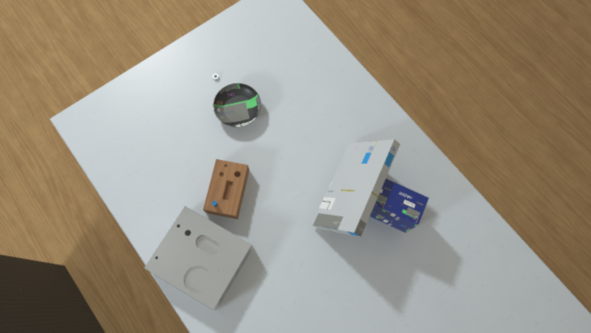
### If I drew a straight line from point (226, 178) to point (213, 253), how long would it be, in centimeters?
12 cm.

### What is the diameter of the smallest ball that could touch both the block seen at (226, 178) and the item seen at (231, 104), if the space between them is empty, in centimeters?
6 cm.

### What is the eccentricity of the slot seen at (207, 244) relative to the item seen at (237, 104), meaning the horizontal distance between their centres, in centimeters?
25 cm.

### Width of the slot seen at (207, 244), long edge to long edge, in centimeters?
2 cm.

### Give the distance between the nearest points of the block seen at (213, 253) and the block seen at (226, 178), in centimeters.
1 cm.

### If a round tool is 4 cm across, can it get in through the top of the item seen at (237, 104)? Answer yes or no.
Yes.

